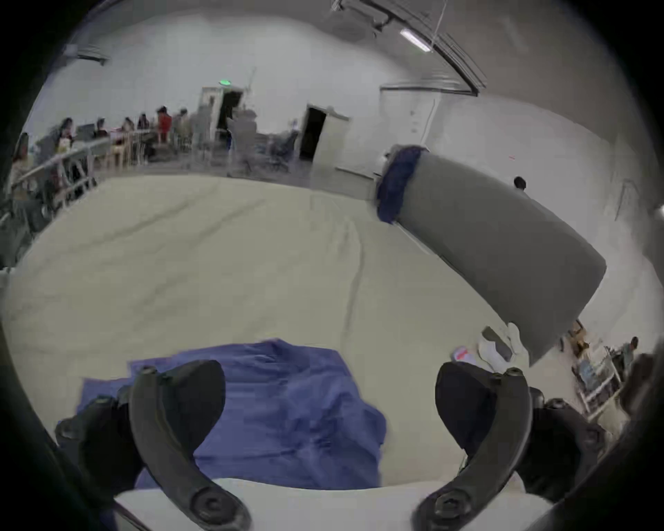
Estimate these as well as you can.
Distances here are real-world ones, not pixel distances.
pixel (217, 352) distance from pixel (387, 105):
8.76 meters
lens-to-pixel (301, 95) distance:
4.84 meters
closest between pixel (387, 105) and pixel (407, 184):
pixel (407, 184)
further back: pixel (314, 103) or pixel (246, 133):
pixel (314, 103)
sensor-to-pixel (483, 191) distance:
0.71 meters
